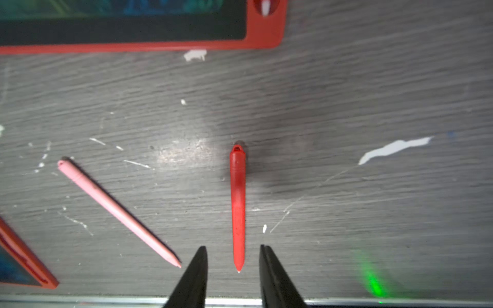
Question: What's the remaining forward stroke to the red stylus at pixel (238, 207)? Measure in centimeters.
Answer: 2.5 centimeters.

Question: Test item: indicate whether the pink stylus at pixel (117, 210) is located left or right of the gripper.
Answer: Left.

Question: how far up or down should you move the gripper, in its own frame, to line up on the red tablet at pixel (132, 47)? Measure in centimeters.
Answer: Up by 9.3 centimeters.

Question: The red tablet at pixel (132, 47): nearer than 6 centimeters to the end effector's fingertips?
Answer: No.

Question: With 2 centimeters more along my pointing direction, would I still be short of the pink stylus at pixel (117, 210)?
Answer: Yes.

